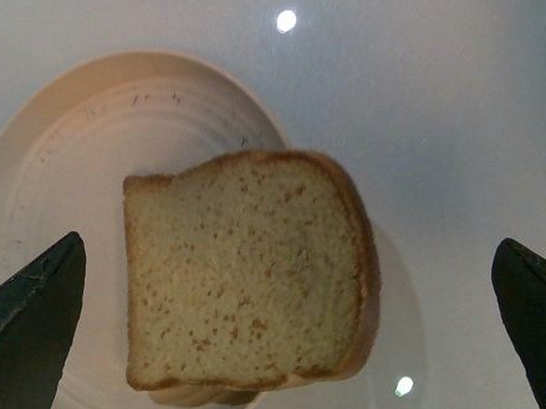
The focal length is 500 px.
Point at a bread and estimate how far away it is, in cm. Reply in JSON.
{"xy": [254, 276], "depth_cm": 22.3}
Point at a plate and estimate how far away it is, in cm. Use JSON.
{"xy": [129, 112], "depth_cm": 30.7}
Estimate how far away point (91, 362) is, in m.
0.284
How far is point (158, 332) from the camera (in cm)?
24.9
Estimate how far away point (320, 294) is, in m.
0.203
